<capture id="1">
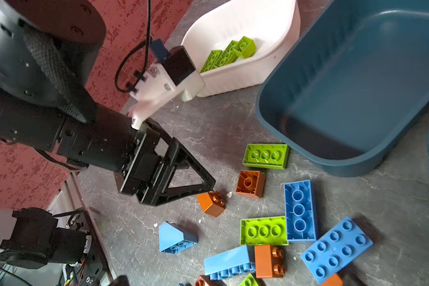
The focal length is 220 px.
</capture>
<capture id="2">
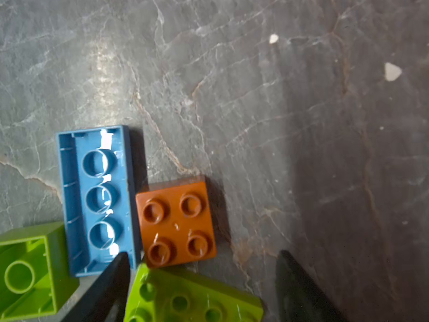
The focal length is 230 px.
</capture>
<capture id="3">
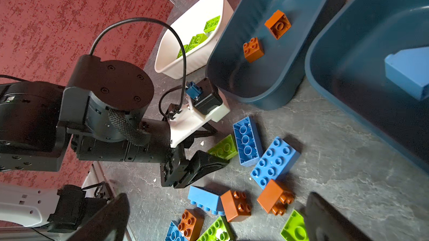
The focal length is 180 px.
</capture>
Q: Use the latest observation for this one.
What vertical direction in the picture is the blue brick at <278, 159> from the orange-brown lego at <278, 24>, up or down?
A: Down.
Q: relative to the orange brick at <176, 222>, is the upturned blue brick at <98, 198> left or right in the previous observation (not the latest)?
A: Left.
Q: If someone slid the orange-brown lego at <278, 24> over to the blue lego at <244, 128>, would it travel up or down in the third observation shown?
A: Down.
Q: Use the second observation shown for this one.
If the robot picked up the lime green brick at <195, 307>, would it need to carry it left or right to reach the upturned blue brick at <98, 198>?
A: Left.
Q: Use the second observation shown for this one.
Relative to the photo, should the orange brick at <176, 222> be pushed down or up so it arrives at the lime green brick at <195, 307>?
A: Down.
